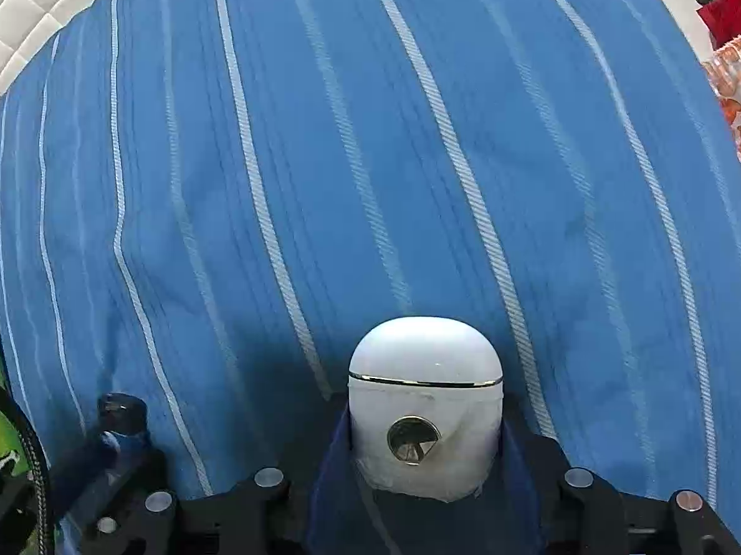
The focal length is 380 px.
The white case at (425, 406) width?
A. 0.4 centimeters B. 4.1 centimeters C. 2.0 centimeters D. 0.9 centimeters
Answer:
B.
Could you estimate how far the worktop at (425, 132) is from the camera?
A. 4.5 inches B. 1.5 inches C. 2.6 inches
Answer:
A.
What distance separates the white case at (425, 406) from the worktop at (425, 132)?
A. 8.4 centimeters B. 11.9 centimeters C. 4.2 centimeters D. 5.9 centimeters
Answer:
A.
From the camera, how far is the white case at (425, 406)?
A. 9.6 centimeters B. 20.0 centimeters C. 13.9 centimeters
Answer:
A.
